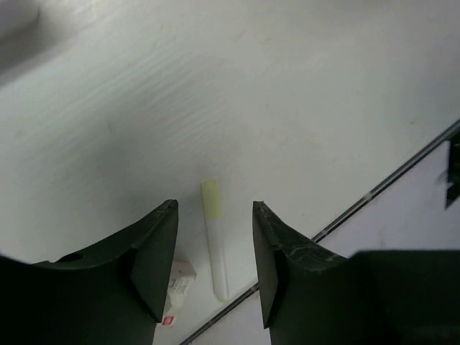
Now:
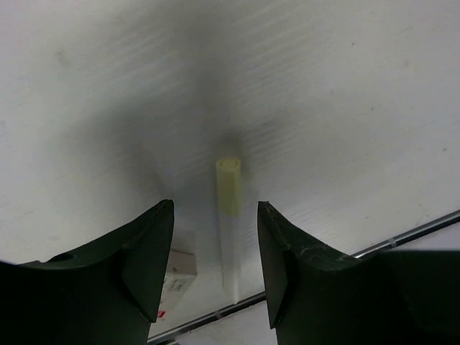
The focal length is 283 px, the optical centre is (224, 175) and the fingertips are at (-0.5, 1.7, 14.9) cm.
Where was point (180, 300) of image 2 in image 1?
[182, 305]
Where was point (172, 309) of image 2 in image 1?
[176, 317]
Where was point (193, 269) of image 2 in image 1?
[192, 273]
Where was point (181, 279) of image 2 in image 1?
[182, 285]
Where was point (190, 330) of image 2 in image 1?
[190, 342]
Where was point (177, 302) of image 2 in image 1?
[180, 308]
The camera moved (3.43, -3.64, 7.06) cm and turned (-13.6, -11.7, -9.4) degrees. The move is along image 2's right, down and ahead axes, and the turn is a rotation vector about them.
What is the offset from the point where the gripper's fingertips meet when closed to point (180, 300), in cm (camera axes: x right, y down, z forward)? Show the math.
Match in image 1: (182, 305)
Lens distortion: small
With the camera's turn undone = (182, 305) rotated by (13.6, 11.7, 9.4) degrees = (227, 226)
Parallax in y = 226 - 300 = -74 px
Pixels from centre = 226 - 175 = 51 px
Depth = (focal length × move down - pixels from centre × move ahead) / parallax = (283 × (-3.64) - 51 × 7.06) / (-74) = (-1030.12 - 360.06) / (-74) = -1390.18 / (-74) = 18.8 cm
Right of the camera = (x - centre x) × depth / focal length = (180 - 224) × 18.8 / 283 = -2.9 cm
Down from the camera = (y - centre y) × depth / focal length = (300 - 175) × 18.8 / 283 = 8.3 cm
From the fingertips = (right, down, depth) - fingertips = (-2.9, 8.3, 18.8) - (-0.5, 1.7, 14.9) = (-2.4, 6.6, 3.9) cm
Between the fingers? no
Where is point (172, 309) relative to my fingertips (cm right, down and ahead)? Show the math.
Match in image 1: (176, 317)
Lens distortion: small
With the camera's turn undone = (176, 317) rotated by (13.6, 11.7, 9.4) degrees = (221, 235)
Parallax in y = 235 - 309 = -74 px
Pixels from centre = 235 - 175 = 60 px
Depth = (focal length × move down - pixels from centre × move ahead) / parallax = (283 × (-3.64) - 60 × 7.06) / (-74) = (-1030.12 - 423.6) / (-74) = -1453.72 / (-74) = 19.6 cm
Right of the camera = (x - centre x) × depth / focal length = (172 - 224) × 19.6 / 283 = -3.6 cm
Down from the camera = (y - centre y) × depth / focal length = (309 - 175) × 19.6 / 283 = 9.3 cm
From the fingertips = (right, down, depth) - fingertips = (-3.6, 9.3, 19.6) - (-0.5, 1.7, 14.9) = (-3.1, 7.6, 4.7) cm
Between the fingers? no
